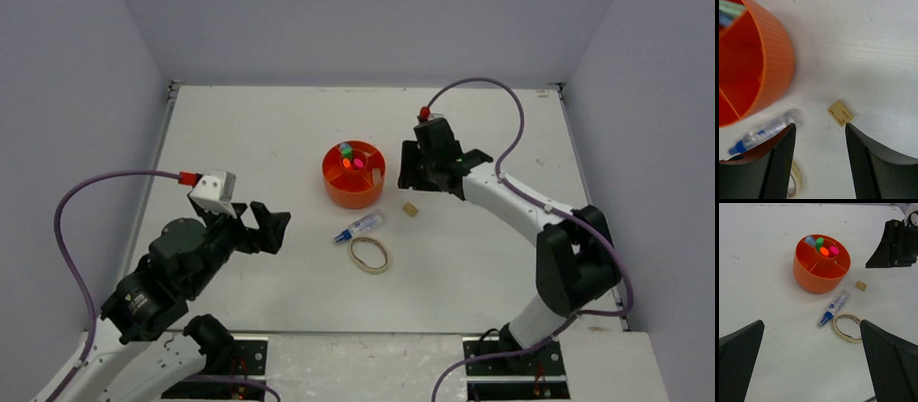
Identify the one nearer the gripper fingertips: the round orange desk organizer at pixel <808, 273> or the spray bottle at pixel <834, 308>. The round orange desk organizer
